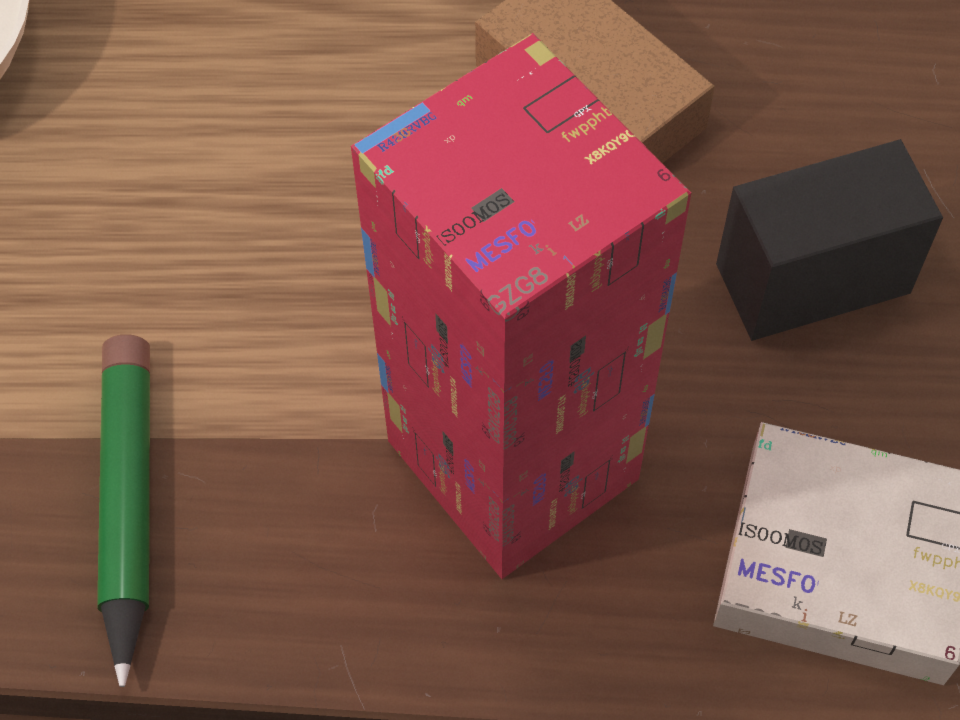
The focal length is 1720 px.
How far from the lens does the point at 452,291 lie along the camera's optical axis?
488mm

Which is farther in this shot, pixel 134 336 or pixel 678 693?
pixel 134 336

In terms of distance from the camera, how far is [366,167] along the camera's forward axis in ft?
1.60

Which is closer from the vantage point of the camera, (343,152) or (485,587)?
(485,587)

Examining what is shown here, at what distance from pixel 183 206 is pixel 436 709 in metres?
0.24

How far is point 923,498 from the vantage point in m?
0.62

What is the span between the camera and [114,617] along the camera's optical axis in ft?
2.02

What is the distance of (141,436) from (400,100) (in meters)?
0.19

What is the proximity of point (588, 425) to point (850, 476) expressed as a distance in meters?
0.12

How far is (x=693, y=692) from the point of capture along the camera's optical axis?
0.62 metres

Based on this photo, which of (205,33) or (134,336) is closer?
(134,336)

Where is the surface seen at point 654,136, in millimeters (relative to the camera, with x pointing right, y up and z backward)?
(71, 91, -698)

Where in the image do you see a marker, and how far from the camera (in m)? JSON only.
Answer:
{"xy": [124, 495], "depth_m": 0.635}

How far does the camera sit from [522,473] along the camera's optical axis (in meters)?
0.56

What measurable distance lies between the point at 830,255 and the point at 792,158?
97 millimetres

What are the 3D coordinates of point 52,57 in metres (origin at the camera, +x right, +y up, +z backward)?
(-0.188, 0.133, -0.753)

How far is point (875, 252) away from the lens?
0.65 metres

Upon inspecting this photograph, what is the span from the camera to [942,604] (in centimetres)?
60.6
